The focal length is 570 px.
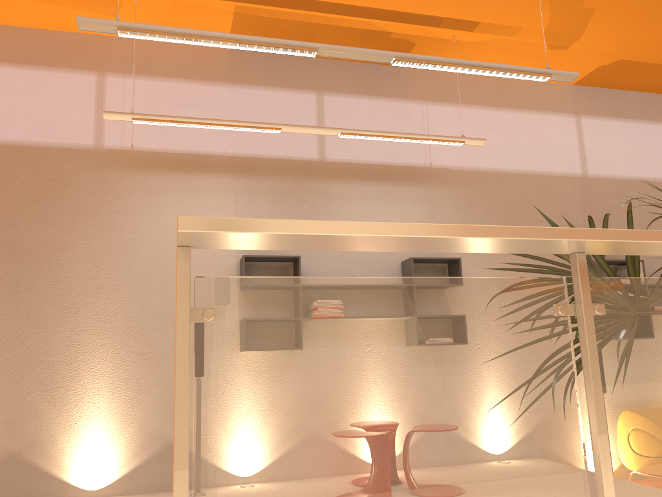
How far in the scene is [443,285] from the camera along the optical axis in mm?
1409

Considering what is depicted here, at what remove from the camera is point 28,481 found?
427 centimetres

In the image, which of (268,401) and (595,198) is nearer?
(268,401)

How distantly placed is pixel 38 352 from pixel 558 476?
13.7 feet

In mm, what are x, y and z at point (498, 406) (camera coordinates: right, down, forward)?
(406, 382, 1386)

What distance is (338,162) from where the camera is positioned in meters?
5.42

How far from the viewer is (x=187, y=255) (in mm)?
1225

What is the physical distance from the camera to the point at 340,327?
1.32 meters

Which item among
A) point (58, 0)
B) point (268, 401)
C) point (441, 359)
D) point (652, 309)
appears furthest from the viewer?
point (58, 0)

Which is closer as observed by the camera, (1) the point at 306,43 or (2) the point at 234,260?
(1) the point at 306,43

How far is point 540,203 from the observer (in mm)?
5929

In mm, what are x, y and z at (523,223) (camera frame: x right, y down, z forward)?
(1955, -253, 5828)

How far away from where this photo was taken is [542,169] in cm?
602

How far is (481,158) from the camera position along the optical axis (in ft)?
19.2

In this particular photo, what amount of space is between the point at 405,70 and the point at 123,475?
14.7ft

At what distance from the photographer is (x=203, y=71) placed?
5.25 metres

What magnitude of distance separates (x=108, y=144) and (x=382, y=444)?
4334mm

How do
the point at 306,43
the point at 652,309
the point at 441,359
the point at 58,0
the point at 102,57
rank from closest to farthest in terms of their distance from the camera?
the point at 441,359
the point at 652,309
the point at 306,43
the point at 58,0
the point at 102,57

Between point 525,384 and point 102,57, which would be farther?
point 102,57

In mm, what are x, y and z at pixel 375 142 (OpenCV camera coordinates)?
(430, -1026, 5566)

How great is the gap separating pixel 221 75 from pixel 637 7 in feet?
12.1

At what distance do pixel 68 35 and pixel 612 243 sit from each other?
5017mm

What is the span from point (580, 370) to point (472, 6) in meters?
3.48
